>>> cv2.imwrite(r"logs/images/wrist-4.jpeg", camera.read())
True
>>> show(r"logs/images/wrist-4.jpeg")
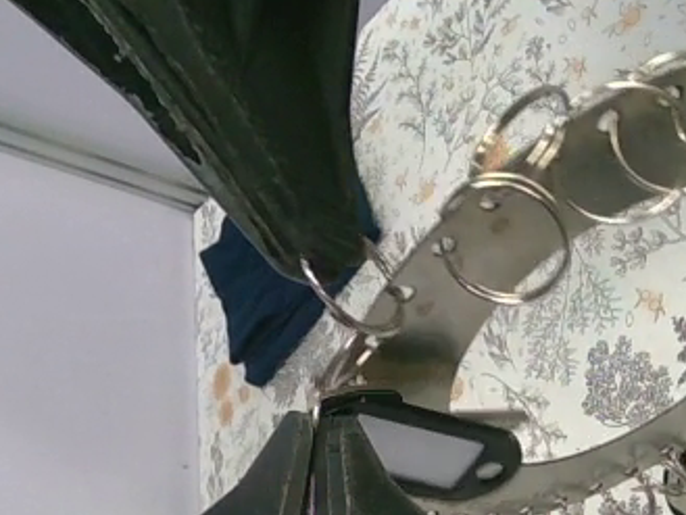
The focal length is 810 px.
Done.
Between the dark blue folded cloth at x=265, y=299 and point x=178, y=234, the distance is 31 cm.
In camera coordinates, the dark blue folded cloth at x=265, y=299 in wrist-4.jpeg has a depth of 78 cm.
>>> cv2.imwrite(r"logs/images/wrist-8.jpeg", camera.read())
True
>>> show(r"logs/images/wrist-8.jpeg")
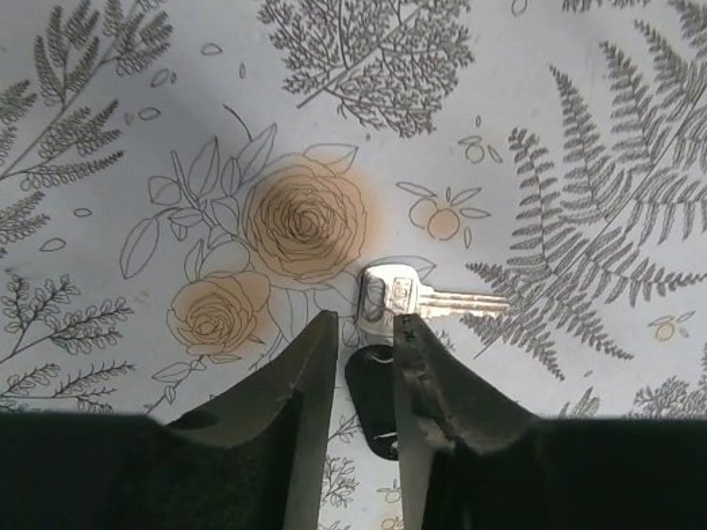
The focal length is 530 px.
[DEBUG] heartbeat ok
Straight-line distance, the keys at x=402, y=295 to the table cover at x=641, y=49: 11 cm.
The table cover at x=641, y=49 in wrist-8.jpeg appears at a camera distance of 16 cm.
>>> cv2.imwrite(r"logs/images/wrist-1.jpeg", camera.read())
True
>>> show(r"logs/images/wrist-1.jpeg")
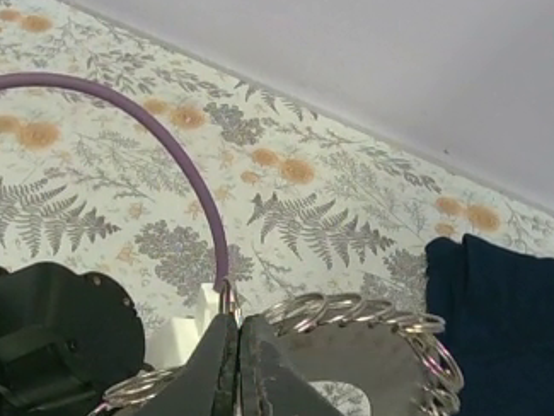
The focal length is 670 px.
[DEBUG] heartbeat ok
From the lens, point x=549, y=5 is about 68 cm away.
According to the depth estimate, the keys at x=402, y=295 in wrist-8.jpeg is 17 cm from the camera.
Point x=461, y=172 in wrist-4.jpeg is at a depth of 64 cm.
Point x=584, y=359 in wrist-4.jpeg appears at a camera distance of 50 cm.
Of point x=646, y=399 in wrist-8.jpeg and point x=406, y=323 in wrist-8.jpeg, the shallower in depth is point x=406, y=323 in wrist-8.jpeg.
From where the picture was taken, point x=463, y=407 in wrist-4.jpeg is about 57 cm away.
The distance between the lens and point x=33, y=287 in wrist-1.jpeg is 29 cm.
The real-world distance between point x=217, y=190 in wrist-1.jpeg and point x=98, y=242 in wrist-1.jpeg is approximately 14 cm.
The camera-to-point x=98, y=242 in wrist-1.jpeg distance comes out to 64 cm.
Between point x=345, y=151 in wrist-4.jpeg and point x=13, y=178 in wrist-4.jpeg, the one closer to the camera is point x=345, y=151 in wrist-4.jpeg.
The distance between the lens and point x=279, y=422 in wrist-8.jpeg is 8 cm.
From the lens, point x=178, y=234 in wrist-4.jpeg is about 105 cm away.
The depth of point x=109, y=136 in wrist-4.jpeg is 98 cm.
